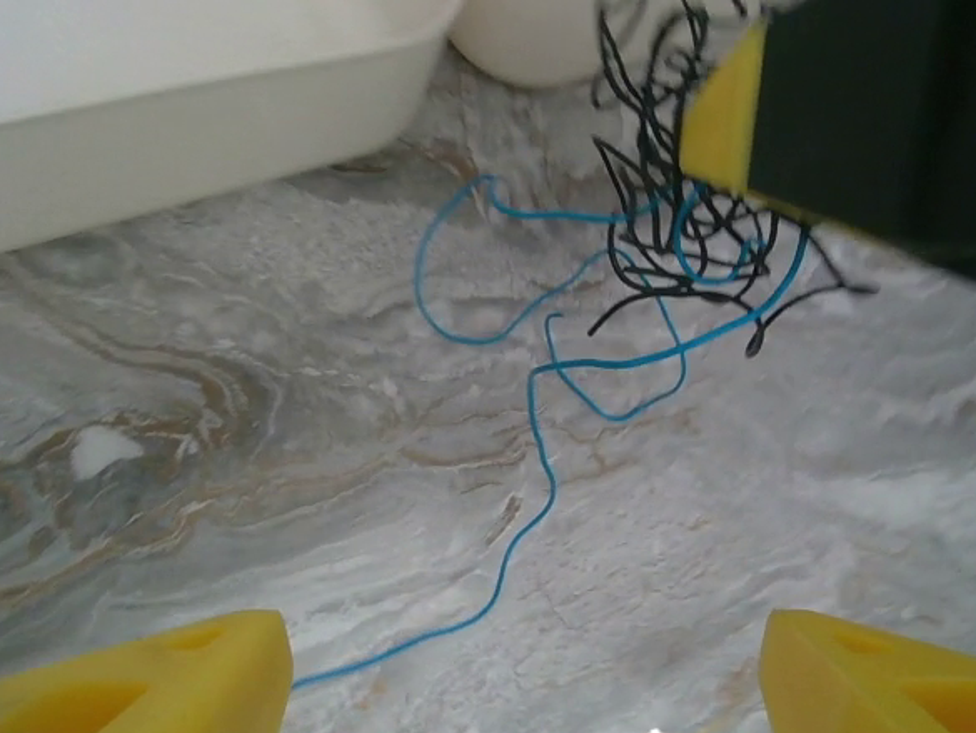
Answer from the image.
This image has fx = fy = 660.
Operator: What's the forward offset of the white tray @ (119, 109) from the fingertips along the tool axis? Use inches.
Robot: around 5.6in
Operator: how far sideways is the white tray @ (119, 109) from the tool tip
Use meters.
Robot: 0.122m left
